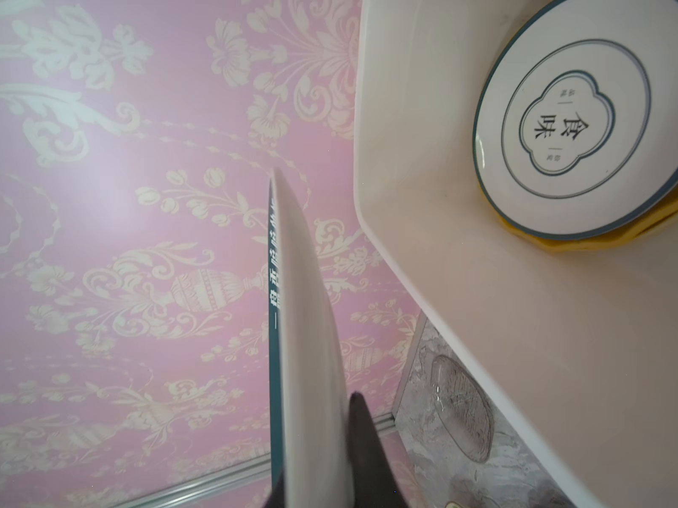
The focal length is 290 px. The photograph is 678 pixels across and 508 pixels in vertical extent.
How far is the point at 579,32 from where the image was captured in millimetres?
218

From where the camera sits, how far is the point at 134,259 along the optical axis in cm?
35.9

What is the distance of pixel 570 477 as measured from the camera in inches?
5.40

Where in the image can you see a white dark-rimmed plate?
(306,329)

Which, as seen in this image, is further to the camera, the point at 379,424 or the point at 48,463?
the point at 379,424

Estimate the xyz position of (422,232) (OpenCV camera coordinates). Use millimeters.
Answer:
(88, -22, 305)

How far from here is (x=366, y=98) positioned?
0.952 ft

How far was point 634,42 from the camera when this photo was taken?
193 millimetres

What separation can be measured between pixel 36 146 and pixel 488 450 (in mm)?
679

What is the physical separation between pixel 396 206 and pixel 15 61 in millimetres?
368

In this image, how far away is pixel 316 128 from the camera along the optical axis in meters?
0.337

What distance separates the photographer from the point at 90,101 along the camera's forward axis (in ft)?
0.849

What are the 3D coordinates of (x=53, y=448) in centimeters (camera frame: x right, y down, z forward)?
(-51.5, 32.7, 50.9)

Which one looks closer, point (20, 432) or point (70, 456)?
point (20, 432)

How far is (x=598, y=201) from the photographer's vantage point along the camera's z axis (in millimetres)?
226

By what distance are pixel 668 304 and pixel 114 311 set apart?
58.3 centimetres

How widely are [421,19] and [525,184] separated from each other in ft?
0.573

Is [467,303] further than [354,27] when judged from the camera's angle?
No
